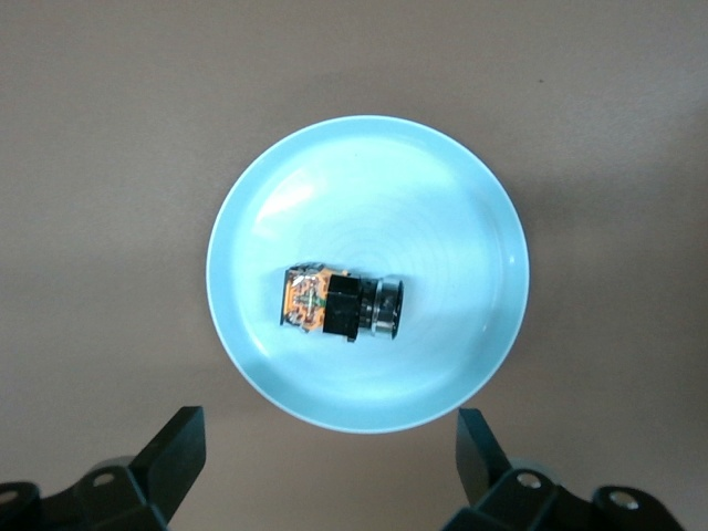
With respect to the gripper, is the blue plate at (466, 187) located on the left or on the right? Right, judging by the image.
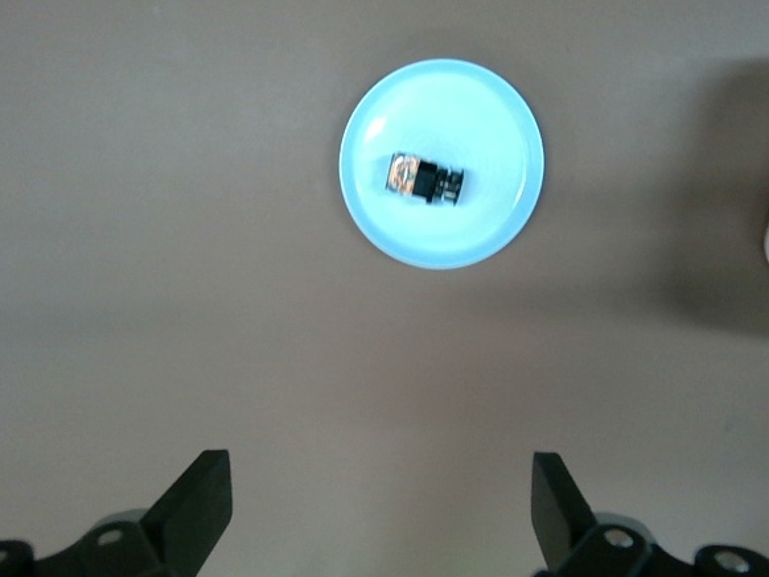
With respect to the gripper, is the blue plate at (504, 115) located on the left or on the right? Right, judging by the image.
